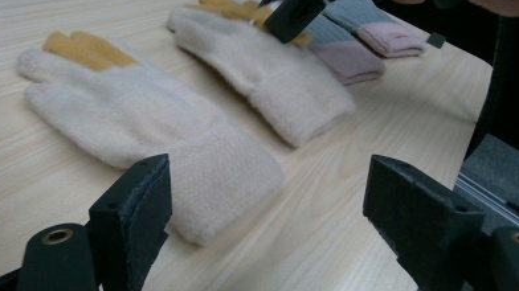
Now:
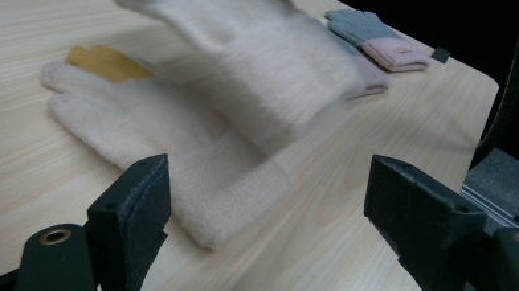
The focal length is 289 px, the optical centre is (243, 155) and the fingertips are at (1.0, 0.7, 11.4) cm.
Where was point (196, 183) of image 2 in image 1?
[182, 175]
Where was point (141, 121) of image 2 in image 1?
[123, 110]
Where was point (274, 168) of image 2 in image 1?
[265, 158]
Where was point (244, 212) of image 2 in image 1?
[233, 205]
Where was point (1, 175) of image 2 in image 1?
out of view
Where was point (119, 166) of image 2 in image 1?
[100, 158]
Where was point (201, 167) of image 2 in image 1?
[188, 158]
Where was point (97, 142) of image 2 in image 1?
[76, 133]
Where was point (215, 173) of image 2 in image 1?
[202, 165]
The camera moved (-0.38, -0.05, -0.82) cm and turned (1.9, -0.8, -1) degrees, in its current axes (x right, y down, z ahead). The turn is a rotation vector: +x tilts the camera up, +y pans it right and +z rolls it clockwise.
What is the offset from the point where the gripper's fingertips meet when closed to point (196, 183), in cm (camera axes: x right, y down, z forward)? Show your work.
Same point in image 1: (182, 175)
Lens distortion: small
With the camera's turn undone = (182, 175) rotated by (-1.9, 0.8, 1) degrees = (186, 184)
Shift in x = 186 - 196 = -10 px
Pixels from centre = 186 - 243 = -57 px
Depth = (focal length × move right - pixels from centre × move ahead) / shift = (289 × (-0.38) - (-57) × (-0.82)) / (-10) = (-109.82 - 46.74) / (-10) = -156.56 / (-10) = 15.7 cm
Right of the camera = (x - centre x) × depth / focal length = (196 - 243) × 15.7 / 289 = -2.6 cm
Down from the camera = (y - centre y) × depth / focal length = (183 - 155) × 15.7 / 289 = 1.5 cm
From the fingertips = (right, down, depth) - fingertips = (-2.6, 1.5, 15.7) - (1.0, 0.7, 11.4) = (-3.6, 0.8, 4.3) cm
Between the fingers? no
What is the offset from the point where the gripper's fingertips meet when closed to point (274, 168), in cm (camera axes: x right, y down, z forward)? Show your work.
Same point in image 1: (265, 158)
Lens distortion: small
With the camera's turn undone = (265, 158) rotated by (-1.9, 0.8, 1) degrees = (269, 168)
Shift in x = 269 - 274 = -5 px, too small to triangulate
Estimated depth ≈ 18.6 cm
Right of the camera = (x - centre x) × depth / focal length = (274 - 243) × 18.6 / 289 = 2.0 cm
Down from the camera = (y - centre y) × depth / focal length = (168 - 155) × 18.6 / 289 = 0.8 cm
From the fingertips = (right, down, depth) - fingertips = (2.0, 0.8, 18.6) - (1.0, 0.7, 11.4) = (1.0, 0.1, 7.2) cm
Between the fingers? no
